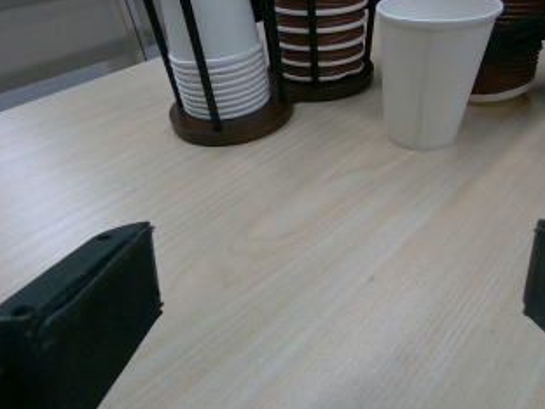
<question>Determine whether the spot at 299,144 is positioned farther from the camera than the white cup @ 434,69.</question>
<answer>Yes</answer>
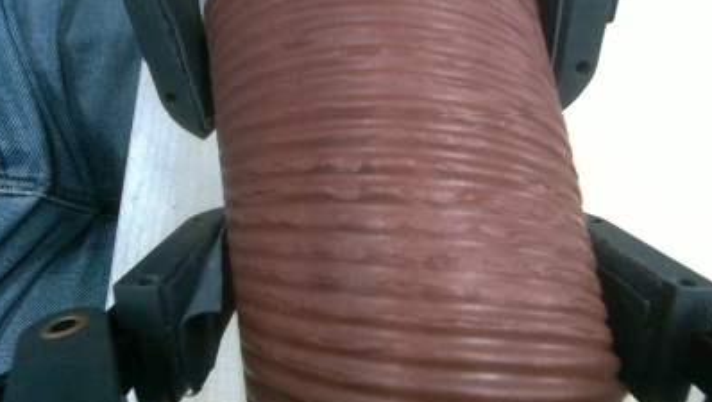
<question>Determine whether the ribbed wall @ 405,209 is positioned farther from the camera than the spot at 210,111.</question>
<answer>No</answer>
